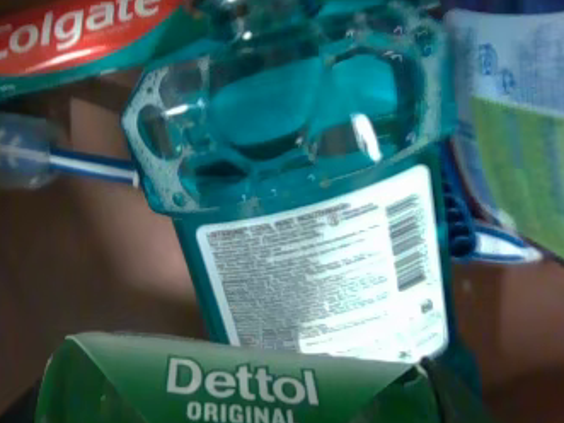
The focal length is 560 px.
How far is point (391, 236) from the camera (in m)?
0.135
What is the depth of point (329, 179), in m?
0.129
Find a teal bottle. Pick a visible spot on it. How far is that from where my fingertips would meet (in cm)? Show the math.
Where the fingertips would meet: at (203, 404), depth ≈ 9.5 cm
Teal bottle: at (287, 125), depth ≈ 12.6 cm
Forward = object depth − fingertip depth = 12.6 − 9.5 = 3.1 cm
Right of the fingertips ≈ 1.9 cm
Down from the fingertips ≈ -5.2 cm
Total distance = √(forward² + right² + down²) = √(3.1² + 1.9² + (-5.2)²) = 6.3 cm
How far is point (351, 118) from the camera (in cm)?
12.7
